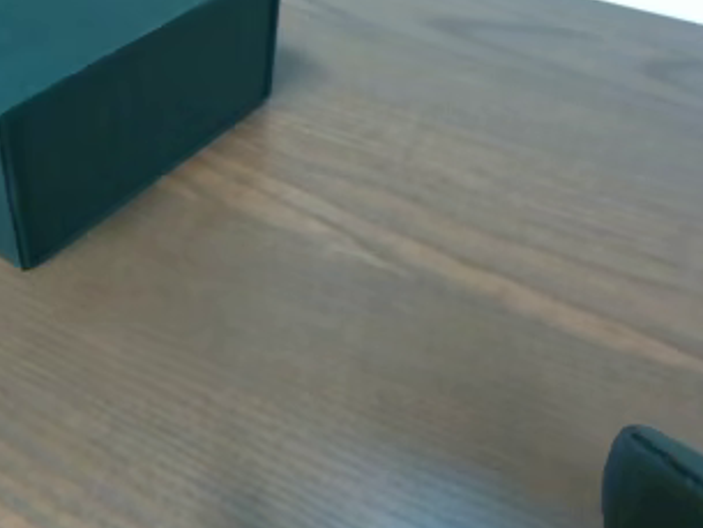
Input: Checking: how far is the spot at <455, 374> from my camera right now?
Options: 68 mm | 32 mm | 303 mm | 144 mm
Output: 303 mm
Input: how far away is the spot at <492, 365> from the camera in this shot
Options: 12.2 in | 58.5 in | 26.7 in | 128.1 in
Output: 12.2 in
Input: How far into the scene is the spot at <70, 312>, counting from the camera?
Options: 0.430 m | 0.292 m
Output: 0.292 m
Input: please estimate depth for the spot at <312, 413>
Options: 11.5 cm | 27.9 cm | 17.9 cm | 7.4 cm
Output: 27.9 cm
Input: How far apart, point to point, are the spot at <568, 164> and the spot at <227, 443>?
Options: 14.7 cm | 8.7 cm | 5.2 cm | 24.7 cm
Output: 24.7 cm
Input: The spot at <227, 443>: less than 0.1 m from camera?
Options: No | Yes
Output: No
